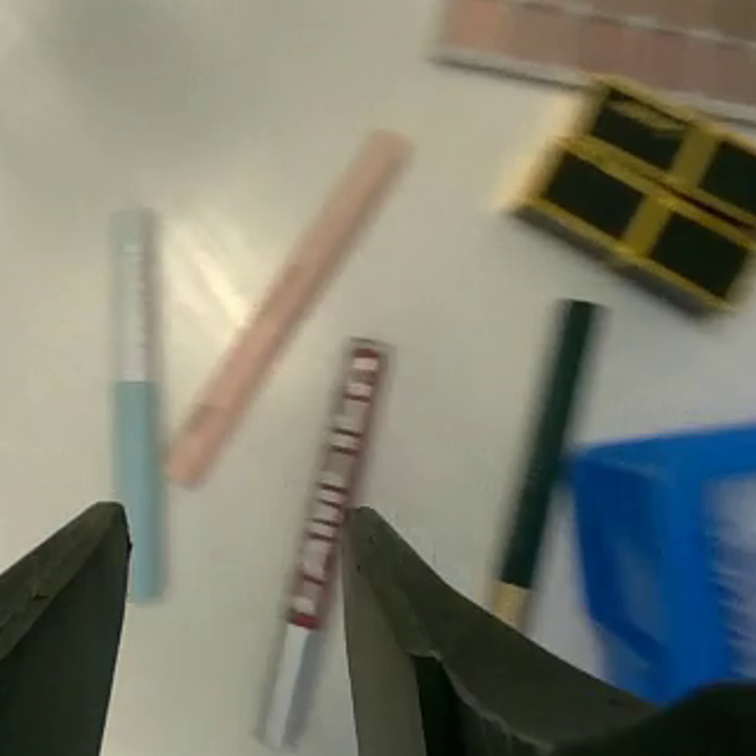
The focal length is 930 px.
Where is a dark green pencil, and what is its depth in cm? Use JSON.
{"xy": [568, 349], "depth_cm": 29.9}
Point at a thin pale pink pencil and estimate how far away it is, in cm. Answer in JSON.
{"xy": [349, 208], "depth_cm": 30.2}
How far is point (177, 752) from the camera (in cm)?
30.1
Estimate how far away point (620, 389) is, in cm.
30.2
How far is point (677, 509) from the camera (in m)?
0.22
